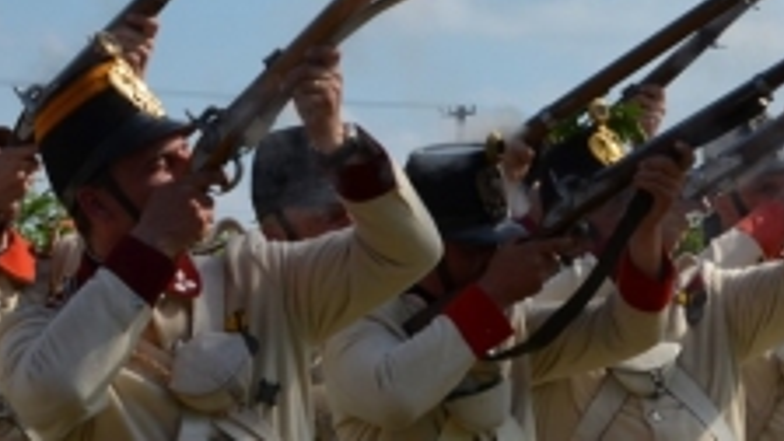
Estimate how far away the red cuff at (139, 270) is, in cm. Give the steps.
Opposite edges: (116, 244), (169, 288)
Real size ≈ 16.4 cm
Apparent size = √((169 - 116)² + (288 - 244)²) = 69 px
Focal length ≈ 2700 px
Distance from the camera = focal length · real size / apparent size = 2700 · 16.4 / 69 = 641.7 cm
